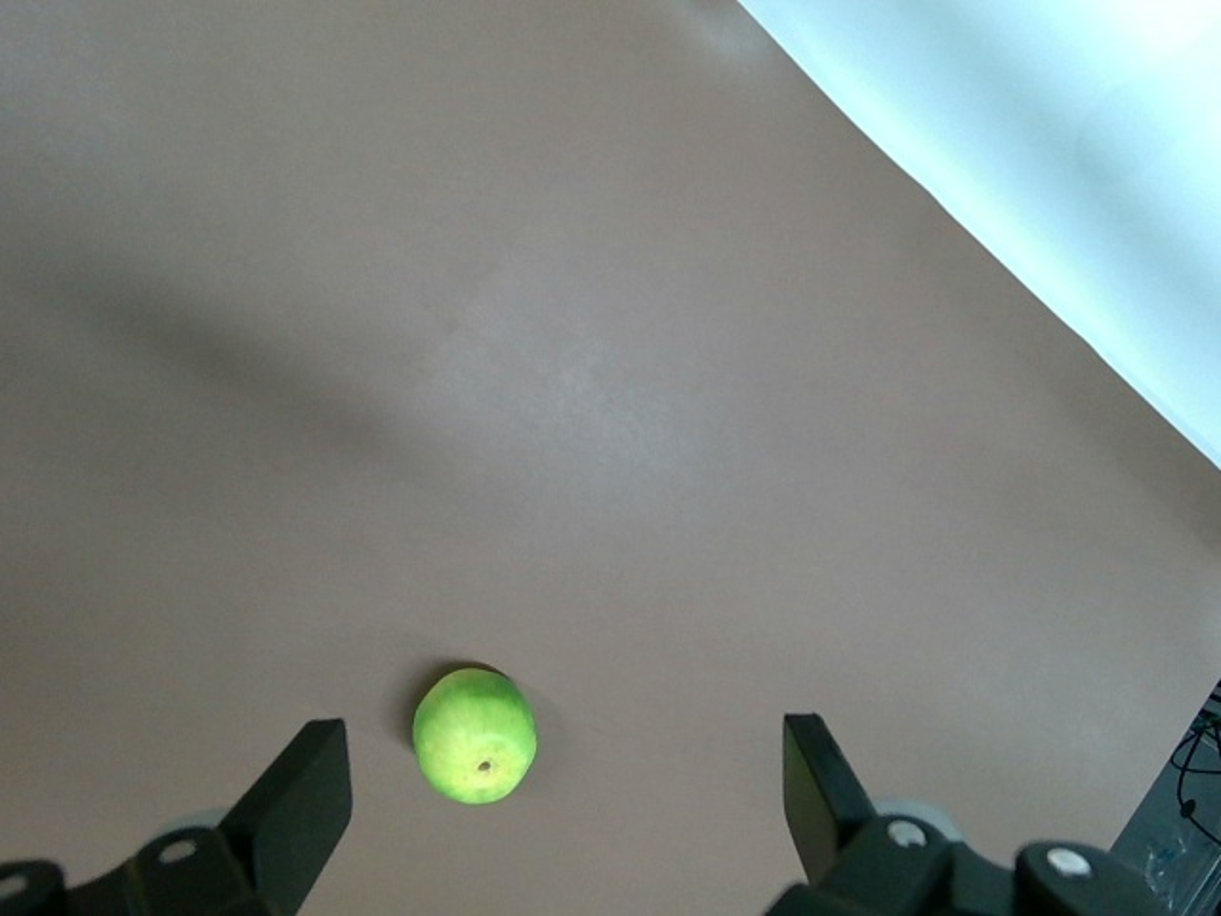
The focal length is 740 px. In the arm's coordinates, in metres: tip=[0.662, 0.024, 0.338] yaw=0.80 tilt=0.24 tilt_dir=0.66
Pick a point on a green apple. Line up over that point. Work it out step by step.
Green apple: pixel (472, 733)
Going straight down, the gripper lands at: (473, 480)
Error right in the image ≈ -0.011 m
Error up in the image ≈ -0.144 m
Image right, in the arm's axes = (cos(yaw), sin(yaw)) = (cos(0.80), sin(0.80)) = (0.697, 0.717)
Image up, in the arm's axes = (-sin(yaw), cos(yaw)) = (-0.717, 0.697)
Move = error right × image right + error up × image up = -0.011 × (0.697, 0.717) + (-0.144) × (-0.717, 0.697) = (0.096, -0.108) m
New position = tip + move = (0.662, 0.024) + (0.096, -0.108) = (0.758, -0.084) m
Distance to move = √(0.096² + (-0.108)²) = 0.144 m
Lined up already (within 0.02 m)? 0.144 ≥ 0.02, so no
